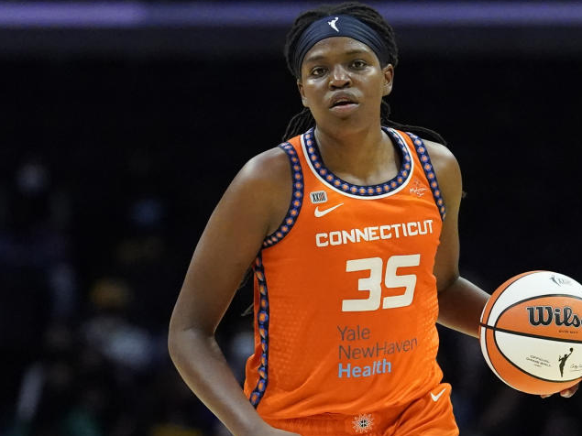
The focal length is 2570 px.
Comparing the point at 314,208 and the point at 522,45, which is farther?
the point at 522,45

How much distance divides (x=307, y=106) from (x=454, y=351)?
45.2 feet

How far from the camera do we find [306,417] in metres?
7.81

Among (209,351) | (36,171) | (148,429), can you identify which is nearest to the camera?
(209,351)

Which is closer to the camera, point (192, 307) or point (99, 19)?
point (192, 307)

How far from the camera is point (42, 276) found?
24.8 meters

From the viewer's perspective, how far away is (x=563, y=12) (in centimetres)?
2192

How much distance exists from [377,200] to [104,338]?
14873mm

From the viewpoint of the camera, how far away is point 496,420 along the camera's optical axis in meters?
20.0

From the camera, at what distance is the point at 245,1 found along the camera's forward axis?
22327 mm

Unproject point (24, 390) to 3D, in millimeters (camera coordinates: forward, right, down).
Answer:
(22421, -2322, 1504)

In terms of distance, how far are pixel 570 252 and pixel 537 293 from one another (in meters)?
19.0

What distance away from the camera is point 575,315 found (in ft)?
27.0

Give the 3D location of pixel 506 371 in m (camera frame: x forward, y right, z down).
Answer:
(8.26, 0.69, 0.49)

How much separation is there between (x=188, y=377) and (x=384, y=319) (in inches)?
25.8

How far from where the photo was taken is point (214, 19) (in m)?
22.2

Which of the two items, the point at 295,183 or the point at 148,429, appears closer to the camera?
the point at 295,183

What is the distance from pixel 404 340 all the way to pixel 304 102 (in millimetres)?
808

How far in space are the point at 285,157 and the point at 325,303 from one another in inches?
19.5

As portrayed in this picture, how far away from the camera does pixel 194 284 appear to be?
7.63m

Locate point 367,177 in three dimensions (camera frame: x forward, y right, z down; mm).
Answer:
(8069, 242, -128)

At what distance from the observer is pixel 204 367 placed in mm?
7466

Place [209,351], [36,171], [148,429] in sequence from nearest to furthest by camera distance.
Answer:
[209,351] < [148,429] < [36,171]
